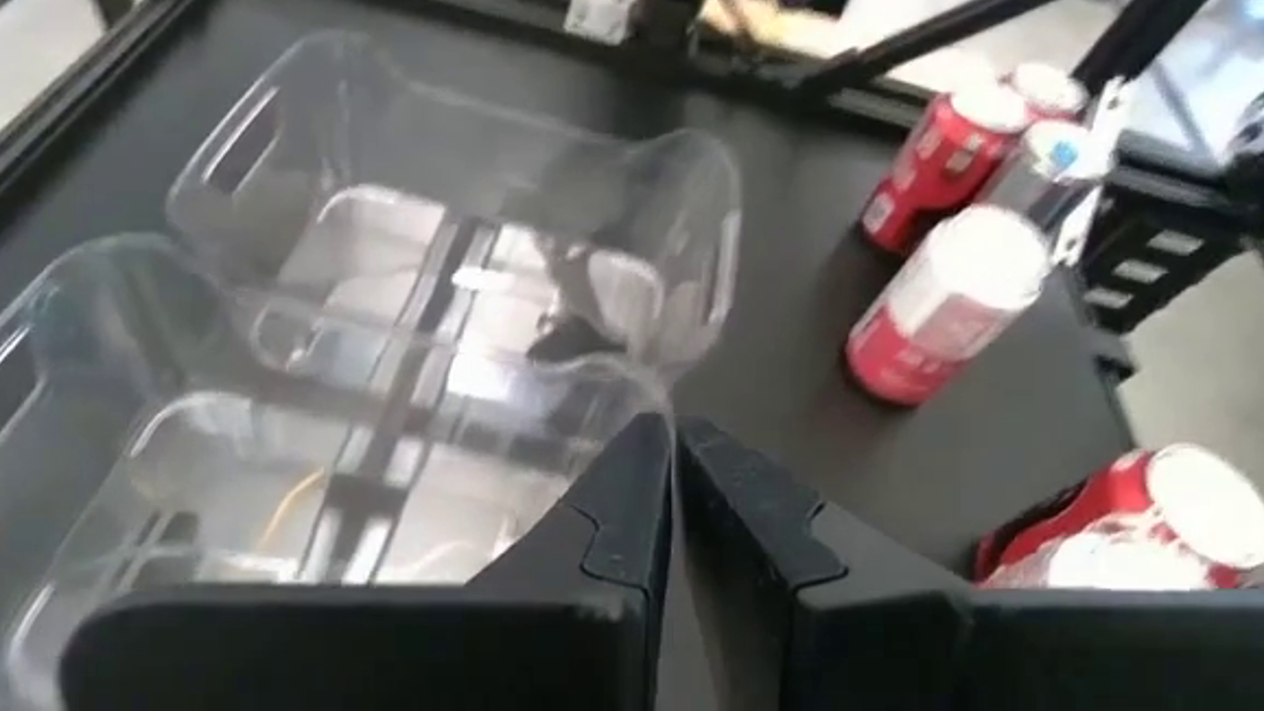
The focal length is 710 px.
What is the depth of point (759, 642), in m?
0.070
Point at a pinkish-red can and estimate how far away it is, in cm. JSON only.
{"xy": [1168, 493], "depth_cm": 29.8}
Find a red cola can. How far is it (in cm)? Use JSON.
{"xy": [965, 285], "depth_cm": 37.5}
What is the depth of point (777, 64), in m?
0.640
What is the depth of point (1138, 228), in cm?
68.4
